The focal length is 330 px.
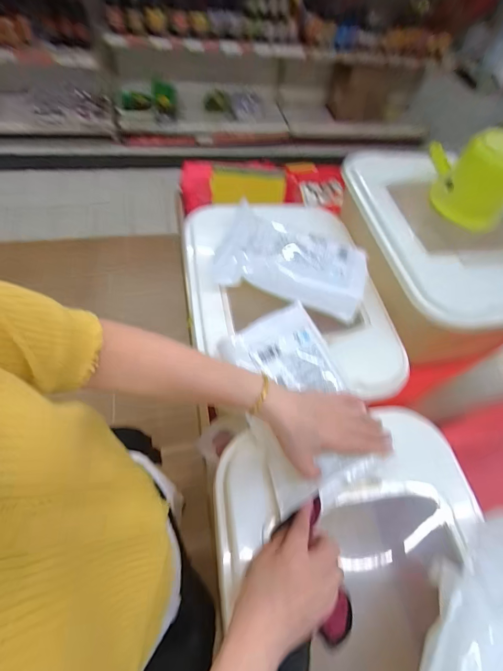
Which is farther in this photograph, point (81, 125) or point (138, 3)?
point (81, 125)

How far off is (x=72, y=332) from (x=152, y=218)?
201.3 centimetres

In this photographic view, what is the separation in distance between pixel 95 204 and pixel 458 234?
2.129 metres

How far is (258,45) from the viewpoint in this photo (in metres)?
1.940

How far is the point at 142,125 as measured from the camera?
2253mm

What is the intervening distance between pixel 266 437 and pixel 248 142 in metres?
2.451

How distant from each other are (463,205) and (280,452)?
54.7 centimetres

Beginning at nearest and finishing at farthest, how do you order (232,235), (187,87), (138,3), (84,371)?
(84,371) < (232,235) < (138,3) < (187,87)

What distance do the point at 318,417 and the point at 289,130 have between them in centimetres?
236.7

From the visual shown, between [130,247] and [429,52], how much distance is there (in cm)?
208.4

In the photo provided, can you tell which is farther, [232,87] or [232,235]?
[232,87]

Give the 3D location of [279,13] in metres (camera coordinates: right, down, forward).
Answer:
(0.133, -1.557, 1.597)

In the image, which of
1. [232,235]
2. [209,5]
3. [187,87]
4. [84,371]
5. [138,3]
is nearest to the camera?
[84,371]

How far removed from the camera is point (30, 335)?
0.285 m

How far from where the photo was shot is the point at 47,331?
0.976 feet

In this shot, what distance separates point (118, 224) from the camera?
2181mm

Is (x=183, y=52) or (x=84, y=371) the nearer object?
(x=84, y=371)

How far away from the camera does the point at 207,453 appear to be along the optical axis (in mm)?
625

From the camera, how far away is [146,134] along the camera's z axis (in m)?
2.295

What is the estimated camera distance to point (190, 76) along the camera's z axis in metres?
2.146

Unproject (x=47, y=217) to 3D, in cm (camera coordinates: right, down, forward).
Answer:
(-134.8, -77.9, 218.8)

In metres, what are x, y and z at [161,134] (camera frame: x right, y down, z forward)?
(-0.625, -1.387, 2.286)

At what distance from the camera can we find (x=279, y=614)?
30.8 centimetres
